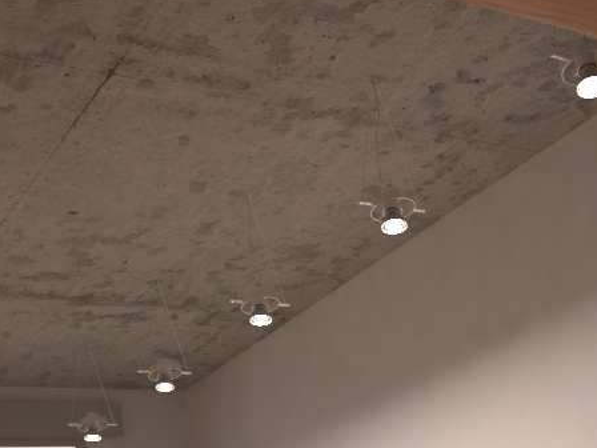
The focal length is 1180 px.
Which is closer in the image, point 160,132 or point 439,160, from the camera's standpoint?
point 160,132

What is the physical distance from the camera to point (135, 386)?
6.33 m

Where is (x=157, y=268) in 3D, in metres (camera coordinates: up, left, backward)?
(-0.18, 0.56, -4.78)

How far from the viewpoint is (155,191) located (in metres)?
4.12

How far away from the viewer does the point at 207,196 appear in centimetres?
421

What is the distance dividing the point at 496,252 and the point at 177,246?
121 centimetres

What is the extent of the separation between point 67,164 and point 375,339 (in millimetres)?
1644

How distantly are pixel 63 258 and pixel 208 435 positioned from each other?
78.2 inches

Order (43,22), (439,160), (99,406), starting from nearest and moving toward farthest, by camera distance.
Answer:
(43,22)
(439,160)
(99,406)

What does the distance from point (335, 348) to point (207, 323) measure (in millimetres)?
647

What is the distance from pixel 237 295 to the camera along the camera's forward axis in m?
5.18

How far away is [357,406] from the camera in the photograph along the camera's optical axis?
5.02 metres

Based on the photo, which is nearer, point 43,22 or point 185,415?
point 43,22

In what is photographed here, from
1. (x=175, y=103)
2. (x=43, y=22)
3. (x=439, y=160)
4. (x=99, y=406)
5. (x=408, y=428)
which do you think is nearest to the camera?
(x=43, y=22)

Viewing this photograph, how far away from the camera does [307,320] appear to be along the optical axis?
5459 millimetres

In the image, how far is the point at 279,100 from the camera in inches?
143

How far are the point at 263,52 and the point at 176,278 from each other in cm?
172

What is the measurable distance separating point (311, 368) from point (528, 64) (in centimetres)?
221

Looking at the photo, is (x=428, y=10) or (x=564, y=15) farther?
(x=428, y=10)

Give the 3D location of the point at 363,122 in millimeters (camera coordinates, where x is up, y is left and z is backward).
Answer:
(315, -207, -3819)

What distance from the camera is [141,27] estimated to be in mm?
3204

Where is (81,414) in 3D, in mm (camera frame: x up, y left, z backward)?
(-981, 1125, -6133)

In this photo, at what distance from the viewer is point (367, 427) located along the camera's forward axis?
4941 mm
